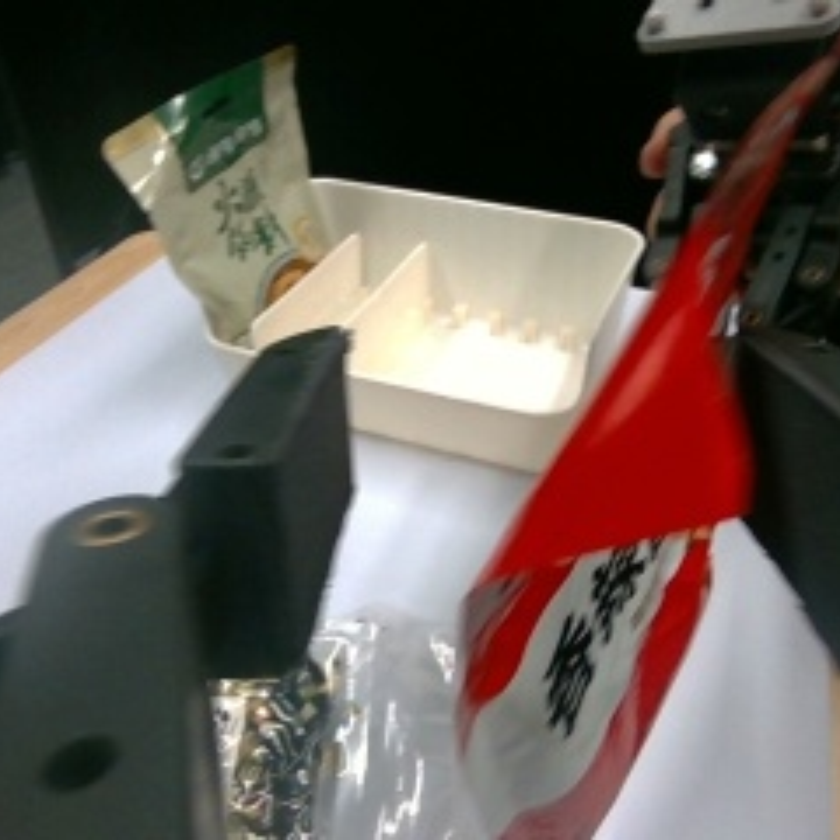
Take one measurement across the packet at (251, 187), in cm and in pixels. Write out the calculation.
Actual size ≈ 12.5 cm
Edges: (191, 89), (303, 271)
Apparent size = √((303 − 191)² + (271 − 89)²) = 214 px
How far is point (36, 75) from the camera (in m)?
1.23
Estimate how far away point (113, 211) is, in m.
1.34
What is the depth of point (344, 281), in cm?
50.2
